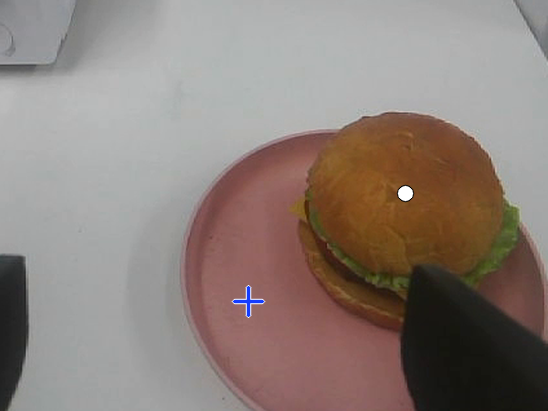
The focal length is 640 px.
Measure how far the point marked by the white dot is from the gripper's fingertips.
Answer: Roughly 222 mm
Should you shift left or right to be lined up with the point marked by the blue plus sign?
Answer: Right
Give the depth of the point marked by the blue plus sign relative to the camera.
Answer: Roughly 383 mm
